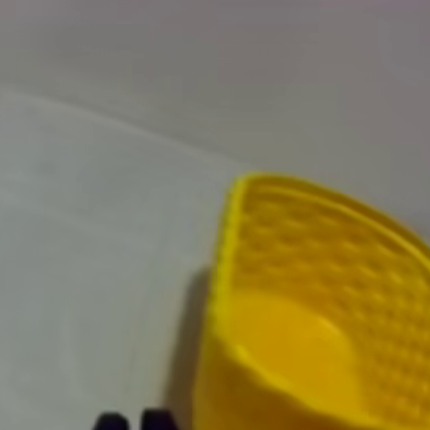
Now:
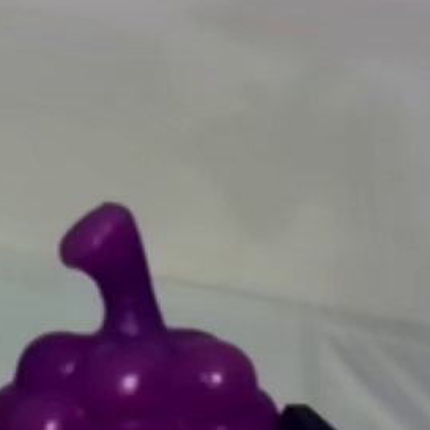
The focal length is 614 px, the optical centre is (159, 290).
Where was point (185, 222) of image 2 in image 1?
[300, 126]
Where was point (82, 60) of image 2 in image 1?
out of view
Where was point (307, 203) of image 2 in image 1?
[396, 121]
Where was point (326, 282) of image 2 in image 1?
[408, 203]
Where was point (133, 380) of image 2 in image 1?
out of view
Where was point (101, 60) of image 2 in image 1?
out of view
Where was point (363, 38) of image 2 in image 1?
out of view
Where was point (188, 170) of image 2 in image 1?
[307, 79]
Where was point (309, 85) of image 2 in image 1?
[400, 19]
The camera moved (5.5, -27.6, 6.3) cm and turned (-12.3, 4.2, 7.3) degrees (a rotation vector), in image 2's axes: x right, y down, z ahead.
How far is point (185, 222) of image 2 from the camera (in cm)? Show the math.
Match in image 1: (300, 126)
Lens distortion: too large to triangulate
Depth ≈ 55.1 cm
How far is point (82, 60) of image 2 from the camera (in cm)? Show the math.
Match in image 1: out of view, so can't triangulate
Depth ≈ 43.6 cm
